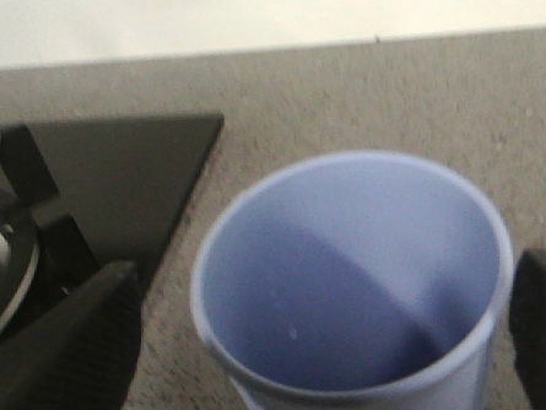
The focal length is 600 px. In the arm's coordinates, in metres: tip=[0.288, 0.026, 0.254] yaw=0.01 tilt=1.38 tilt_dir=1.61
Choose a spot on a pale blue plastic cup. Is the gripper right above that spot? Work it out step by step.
Pale blue plastic cup: pixel (355, 284)
Spot straight below the gripper: (350, 376)
Gap right in the picture ≈ 0.000 m
Gap up in the picture ≈ 0.065 m
Picture right, in the arm's axes = (cos(yaw), sin(yaw)) = (cos(0.01), sin(0.01)) = (1.000, 0.010)
Picture up, in the arm's axes = (-sin(yaw), cos(yaw)) = (-0.010, 1.000)
Move = gap right × picture right + gap up × picture up = 0.000 × (1.000, 0.010) + 0.065 × (-0.010, 1.000) = (-0.001, 0.065) m
Target = tip + move = (0.288, 0.026) + (-0.001, 0.065) = (0.287, 0.091) m
Length of the move = √((-0.001)² + 0.065²) = 0.065 m
Lined up (within 0.02 m)? 0.065 ≥ 0.02, so no
